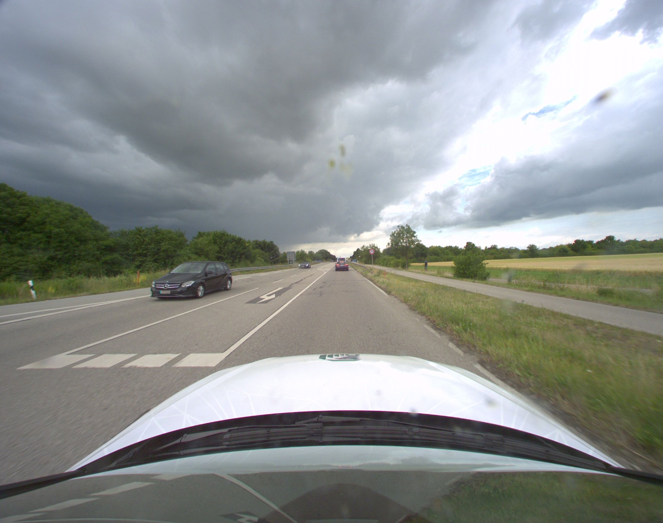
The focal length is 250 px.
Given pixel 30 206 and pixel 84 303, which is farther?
pixel 30 206

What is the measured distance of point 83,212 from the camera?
27741 millimetres

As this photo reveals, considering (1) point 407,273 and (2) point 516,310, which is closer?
(2) point 516,310

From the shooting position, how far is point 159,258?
1055 inches

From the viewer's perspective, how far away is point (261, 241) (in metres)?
72.2

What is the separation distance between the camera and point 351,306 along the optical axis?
8117 millimetres

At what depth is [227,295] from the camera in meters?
10.9

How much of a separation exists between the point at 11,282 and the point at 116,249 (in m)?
12.5

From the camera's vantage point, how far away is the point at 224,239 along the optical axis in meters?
41.1

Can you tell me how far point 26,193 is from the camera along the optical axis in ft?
71.9

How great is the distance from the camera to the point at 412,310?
7.30m

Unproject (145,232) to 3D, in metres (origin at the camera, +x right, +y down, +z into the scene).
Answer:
(-20.83, -2.98, 27.10)

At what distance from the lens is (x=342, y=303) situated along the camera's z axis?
8.60 meters

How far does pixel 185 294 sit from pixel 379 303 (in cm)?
793

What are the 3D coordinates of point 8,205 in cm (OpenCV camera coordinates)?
(-2620, -433, 1982)

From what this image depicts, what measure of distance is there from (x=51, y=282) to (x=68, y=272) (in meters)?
5.60

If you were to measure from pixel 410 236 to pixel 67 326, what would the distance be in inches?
1316

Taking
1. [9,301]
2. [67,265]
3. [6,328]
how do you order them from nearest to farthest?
[6,328]
[9,301]
[67,265]

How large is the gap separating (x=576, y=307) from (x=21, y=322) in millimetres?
15305

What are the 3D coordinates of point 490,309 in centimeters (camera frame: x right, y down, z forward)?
(390, 122, 626)

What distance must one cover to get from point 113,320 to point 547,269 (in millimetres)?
34158

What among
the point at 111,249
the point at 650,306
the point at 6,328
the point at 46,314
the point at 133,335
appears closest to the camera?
the point at 133,335

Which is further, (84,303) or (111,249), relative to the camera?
(111,249)
